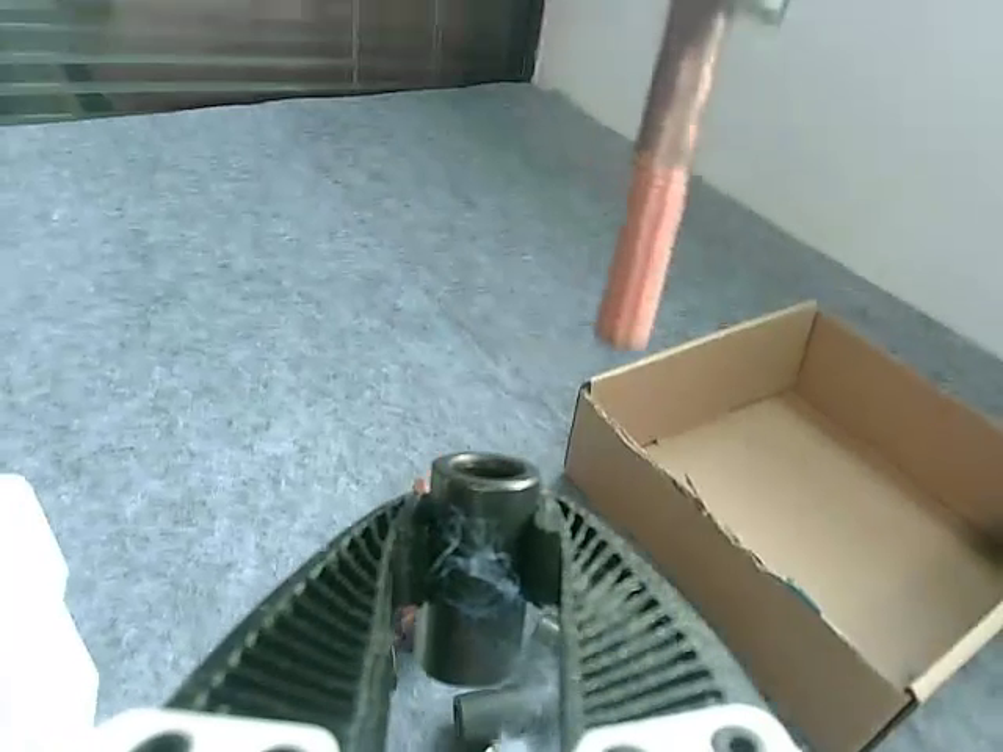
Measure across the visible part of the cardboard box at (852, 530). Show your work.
True size ≈ 15.4 cm
Endpoints: (686, 343), (966, 658)
Size in pixels = √((966 - 686)² + (658 - 343)²) = 421 px
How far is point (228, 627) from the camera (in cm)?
24.1
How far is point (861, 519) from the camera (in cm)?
31.6
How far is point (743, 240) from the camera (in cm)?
52.0
